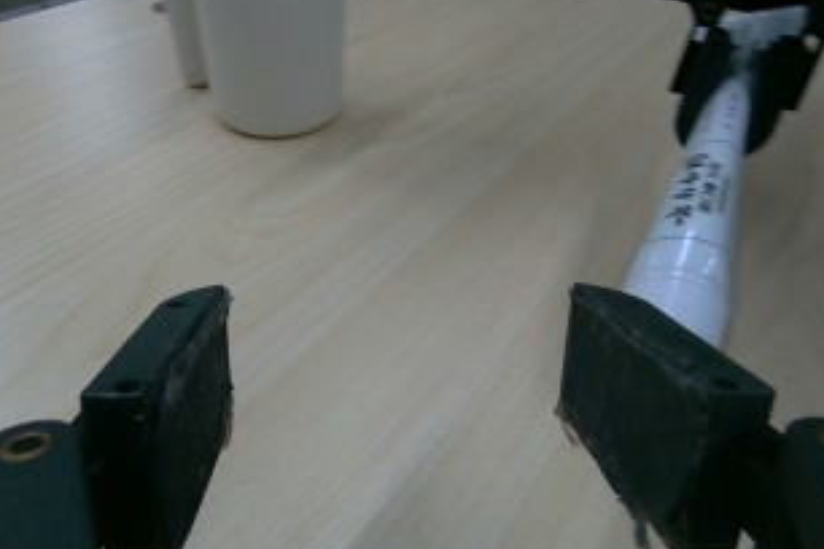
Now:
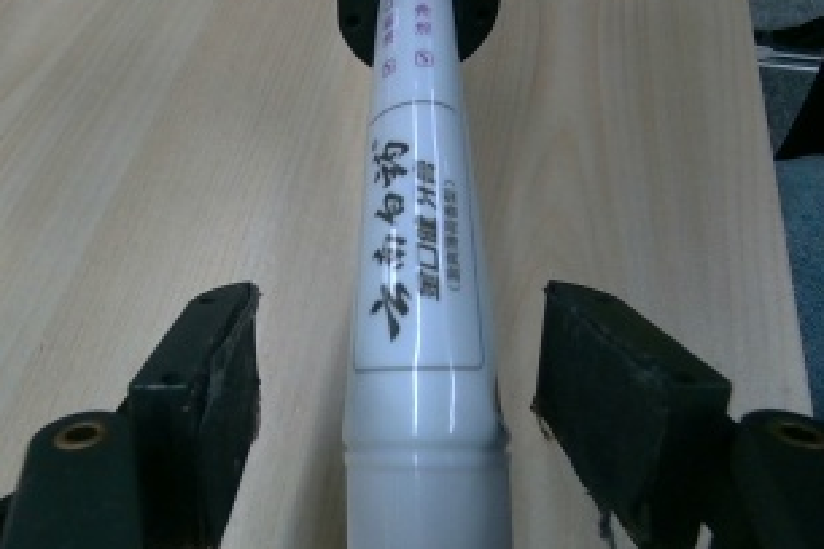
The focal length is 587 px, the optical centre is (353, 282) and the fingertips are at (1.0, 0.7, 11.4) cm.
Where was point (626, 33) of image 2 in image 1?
out of view
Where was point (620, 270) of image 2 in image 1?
out of view
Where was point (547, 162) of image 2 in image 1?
[802, 264]
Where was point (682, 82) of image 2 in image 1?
out of view
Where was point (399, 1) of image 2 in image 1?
[718, 104]
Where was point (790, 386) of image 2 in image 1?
out of view
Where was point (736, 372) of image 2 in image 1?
out of view
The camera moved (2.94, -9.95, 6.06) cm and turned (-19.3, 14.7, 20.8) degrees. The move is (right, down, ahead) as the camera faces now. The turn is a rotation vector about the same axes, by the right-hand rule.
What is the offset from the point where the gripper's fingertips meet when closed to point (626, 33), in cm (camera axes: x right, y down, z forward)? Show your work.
Same point in image 1: out of view, so can't triangulate
Estimated depth ≈ 20.2 cm
Right of the camera ≈ 9.5 cm
Down from the camera ≈ -8.7 cm
Offset = (right, down, depth) - fingertips = (9.5, -8.7, 20.2) - (1.0, 0.7, 11.4) = (8.5, -9.4, 8.8) cm
Between the fingers? no
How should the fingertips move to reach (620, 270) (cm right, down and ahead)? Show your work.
Same point in image 1: out of view, so can't triangulate
Estimated depth ≈ 15.8 cm
Right of the camera = (x - centre x) * depth / focal length = (620 - 353) * 15.8 / 587 = 7.2 cm
Down from the camera = (y - centre y) * depth / focal length = (270 - 282) * 15.8 / 587 = -0.3 cm
Offset = (right, down, depth) - fingertips = (7.2, -0.3, 15.8) - (1.0, 0.7, 11.4) = (6.2, -1.0, 4.4) cm
Between the fingers? no
